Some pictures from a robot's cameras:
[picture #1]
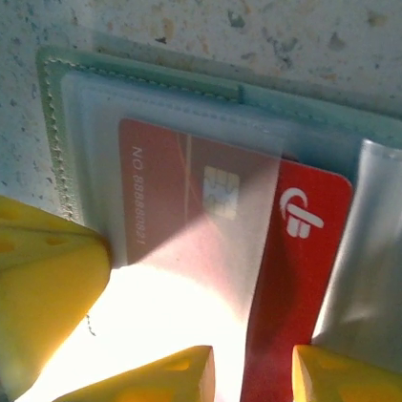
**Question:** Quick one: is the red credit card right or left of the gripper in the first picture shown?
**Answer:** right

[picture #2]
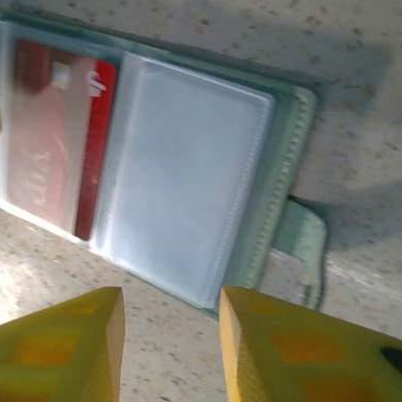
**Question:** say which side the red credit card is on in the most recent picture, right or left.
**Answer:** left

